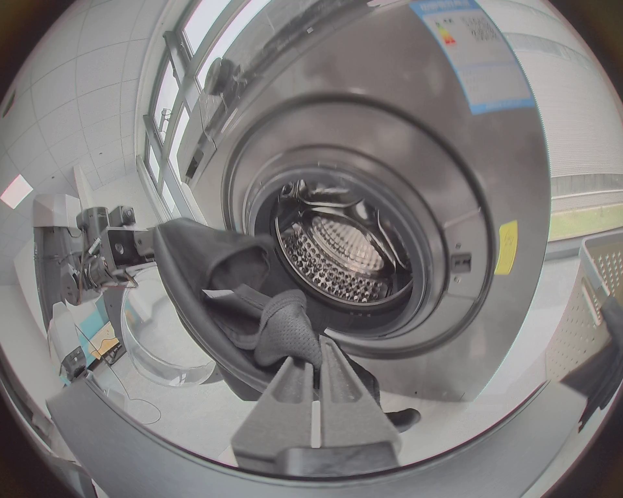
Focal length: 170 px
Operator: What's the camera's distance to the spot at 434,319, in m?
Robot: Estimated at 0.192 m.
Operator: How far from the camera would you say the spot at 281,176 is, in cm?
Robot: The depth is 20.7 cm.
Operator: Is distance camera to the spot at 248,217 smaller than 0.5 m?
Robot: yes
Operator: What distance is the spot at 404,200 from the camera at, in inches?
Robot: 5.9 in or so.
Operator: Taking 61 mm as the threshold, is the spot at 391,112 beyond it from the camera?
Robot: yes
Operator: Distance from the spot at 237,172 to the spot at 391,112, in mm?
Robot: I'd say 235 mm.
